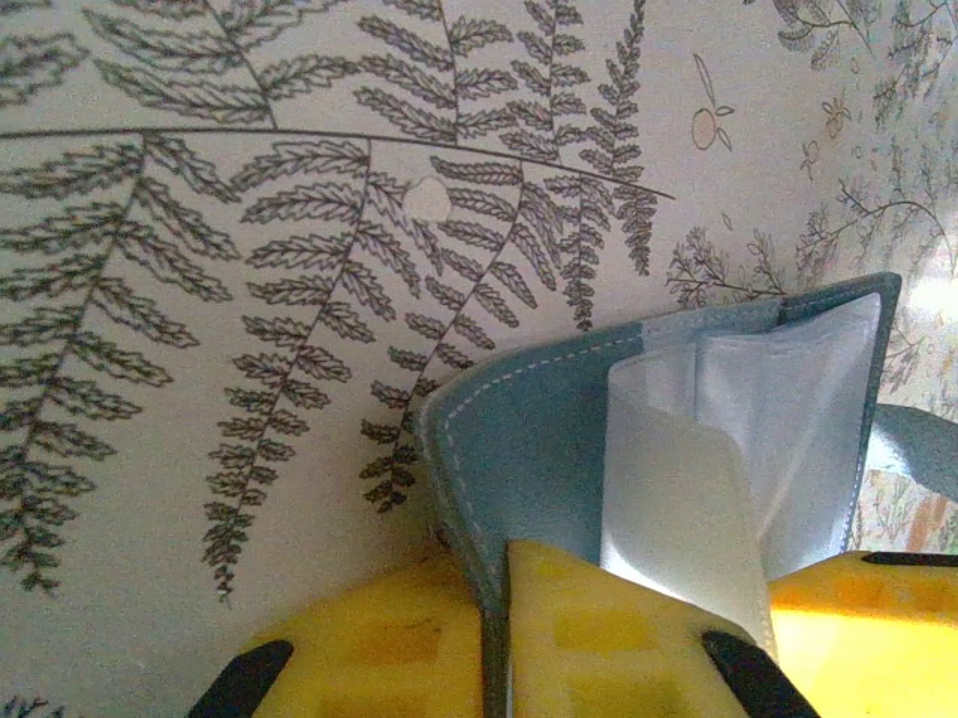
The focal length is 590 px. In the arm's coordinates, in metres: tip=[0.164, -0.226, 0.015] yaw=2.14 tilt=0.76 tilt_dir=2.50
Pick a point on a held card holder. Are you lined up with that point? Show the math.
Held card holder: at (554, 434)
Spot straight below the gripper: (483, 566)
Offset right in the picture: about 0.011 m
Offset up in the picture: about 0.021 m
Picture right, in the arm's axes = (cos(yaw), sin(yaw)) = (cos(2.14), sin(2.14)) = (-0.539, 0.842)
Picture up, in the arm's axes = (-sin(yaw), cos(yaw)) = (-0.842, -0.539)
Move = offset right * picture right + offset up * picture up = 0.011 * (-0.539, 0.842) + 0.021 * (-0.842, -0.539) = (-0.024, -0.002) m
New position = tip + move = (0.164, -0.226) + (-0.024, -0.002) = (0.140, -0.228) m
Length of the move = sqrt((-0.024)^2 + (-0.002)^2) = 0.024 m
Lined up (within 0.02 m)? 0.024 >= 0.02, so no
